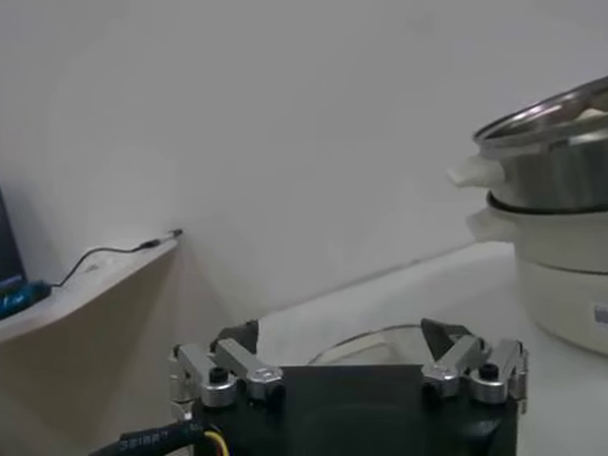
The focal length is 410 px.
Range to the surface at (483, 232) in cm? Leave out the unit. 40.6
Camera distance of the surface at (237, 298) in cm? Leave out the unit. 83.8
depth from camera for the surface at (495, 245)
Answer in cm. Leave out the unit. 70.3
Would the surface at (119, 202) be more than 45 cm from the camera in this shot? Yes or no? Yes
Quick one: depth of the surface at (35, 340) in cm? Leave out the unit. 92.5
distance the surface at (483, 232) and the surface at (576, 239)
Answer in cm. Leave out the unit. 9.3
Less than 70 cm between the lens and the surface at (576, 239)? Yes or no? Yes
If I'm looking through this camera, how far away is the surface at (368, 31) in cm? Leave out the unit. 69.0
